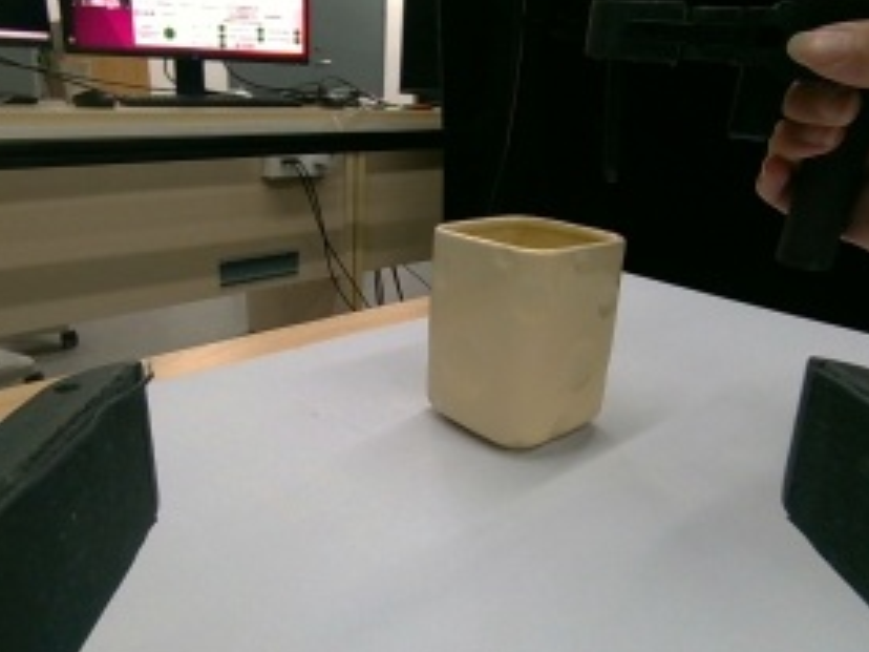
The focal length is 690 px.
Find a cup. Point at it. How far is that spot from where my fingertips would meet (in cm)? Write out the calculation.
Where the fingertips would meet: at (453, 391), depth ≈ 11.4 cm
Cup: at (524, 329), depth ≈ 33.3 cm
Ahead = object depth - fingertip depth = 33.3 - 11.4 = 21.9 cm
Right of the fingertips ≈ 5.3 cm
Down from the fingertips ≈ -1.6 cm
Distance = sqrt(ahead^2 + right^2 + down^2) = sqrt(21.9^2 + 5.3^2 + (-1.6)^2) = 22.6 cm
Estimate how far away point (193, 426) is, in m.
0.384
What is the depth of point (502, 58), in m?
1.313
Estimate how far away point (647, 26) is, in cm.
29.0
